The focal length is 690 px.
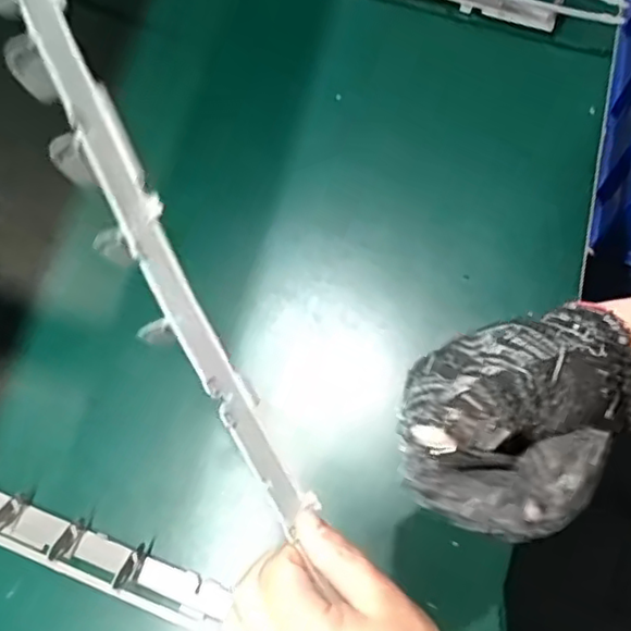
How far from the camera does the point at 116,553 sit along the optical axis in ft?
1.581

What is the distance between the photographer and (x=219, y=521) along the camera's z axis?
490 millimetres

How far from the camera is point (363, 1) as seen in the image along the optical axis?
61.8 cm

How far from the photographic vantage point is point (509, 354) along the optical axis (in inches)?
9.39

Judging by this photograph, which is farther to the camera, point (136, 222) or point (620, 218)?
point (620, 218)

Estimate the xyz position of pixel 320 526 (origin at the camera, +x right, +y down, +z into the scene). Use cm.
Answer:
(0.3, 9.9, 32.0)

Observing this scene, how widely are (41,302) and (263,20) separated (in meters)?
0.315

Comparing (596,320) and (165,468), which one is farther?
(165,468)

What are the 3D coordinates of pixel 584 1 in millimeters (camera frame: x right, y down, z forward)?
(222, -257, 562)

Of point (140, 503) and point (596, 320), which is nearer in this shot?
point (596, 320)

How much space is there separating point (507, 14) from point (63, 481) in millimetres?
526

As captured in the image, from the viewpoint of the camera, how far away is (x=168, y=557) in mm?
481

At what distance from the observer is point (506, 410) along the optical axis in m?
0.224

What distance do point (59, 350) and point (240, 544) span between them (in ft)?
0.676

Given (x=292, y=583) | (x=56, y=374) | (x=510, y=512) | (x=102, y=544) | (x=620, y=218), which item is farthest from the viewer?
(x=620, y=218)

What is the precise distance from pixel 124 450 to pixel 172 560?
0.284 ft

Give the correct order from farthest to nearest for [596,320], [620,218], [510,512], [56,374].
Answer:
[620,218] → [56,374] → [596,320] → [510,512]

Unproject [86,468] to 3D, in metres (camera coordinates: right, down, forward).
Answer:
(-0.165, 0.112, 0.504)

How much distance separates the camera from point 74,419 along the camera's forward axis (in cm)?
52.0

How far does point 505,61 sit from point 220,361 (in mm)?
417

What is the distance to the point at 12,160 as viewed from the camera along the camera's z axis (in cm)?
57.7

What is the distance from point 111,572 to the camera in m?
0.474

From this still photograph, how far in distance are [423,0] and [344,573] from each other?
0.500 m
